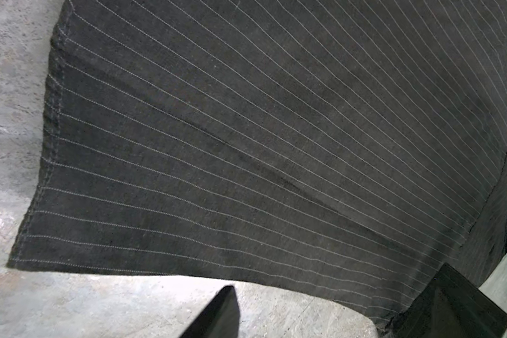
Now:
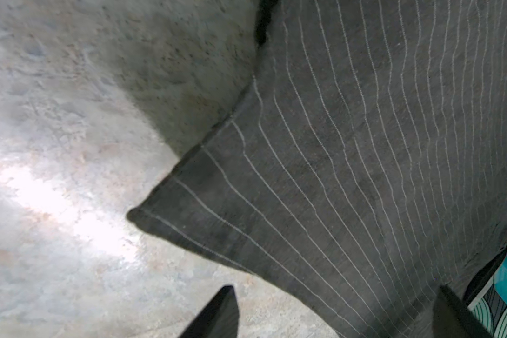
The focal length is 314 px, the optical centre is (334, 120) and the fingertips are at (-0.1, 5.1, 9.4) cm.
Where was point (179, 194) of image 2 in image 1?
[43, 242]
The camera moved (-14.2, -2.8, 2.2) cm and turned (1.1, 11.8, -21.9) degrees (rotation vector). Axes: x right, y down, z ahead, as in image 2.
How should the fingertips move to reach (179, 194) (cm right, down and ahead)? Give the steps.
Same point in image 1: (43, 242)
Lens distortion: small
Corrected for the turn = (43, 242) rotated by (-1.1, -11.8, 21.9) degrees = (-147, 118)
Shift in x = -147 − 179 = -326 px
Pixels from centre = -147 − 334 = -481 px
Depth = (focal length × move right − pixels from centre × move ahead) / shift = (314 × (-14.2) − (-481) × 2.2) / (-326) = (-4458.8 − (-1058.2)) / (-326) = -3400.6 / (-326) = 10.4 cm
Right of the camera ≈ -5.1 cm
Down from the camera ≈ 2.3 cm
Offset = (right, down, depth) − fingertips = (-5.1, 2.3, 10.4) − (-0.1, 5.1, 9.4) = (-5.0, -2.8, 1.0) cm
Between the fingers? no
